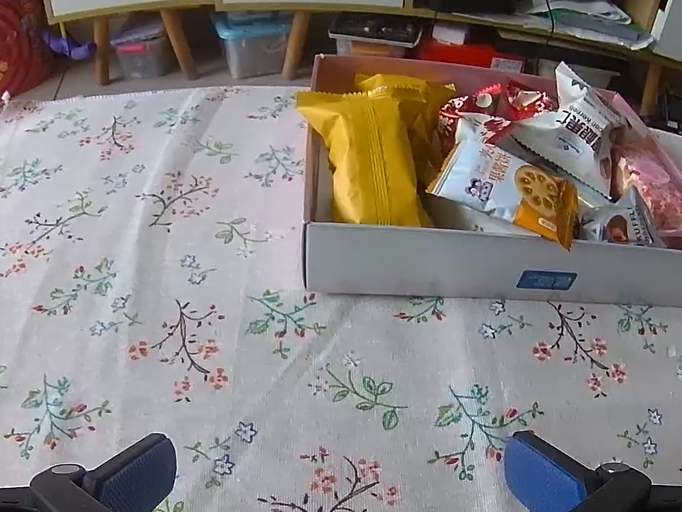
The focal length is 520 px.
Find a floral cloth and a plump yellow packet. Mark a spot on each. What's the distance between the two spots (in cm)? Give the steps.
Floral cloth: pixel (97, 286), depth ≈ 26.5 cm
Plump yellow packet: pixel (362, 130), depth ≈ 24.6 cm
Offset across the image ≈ 16.5 cm
Depth offset = 26.5 - 24.6 = 1.9 cm
Total distance = √(offset across the image² + depth offset²) = √(16.5² + 1.9²) = 16.6 cm
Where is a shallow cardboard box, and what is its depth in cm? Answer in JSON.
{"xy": [342, 258], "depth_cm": 24.0}
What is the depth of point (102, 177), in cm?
32.3
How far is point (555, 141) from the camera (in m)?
0.295
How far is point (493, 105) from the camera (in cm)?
28.1
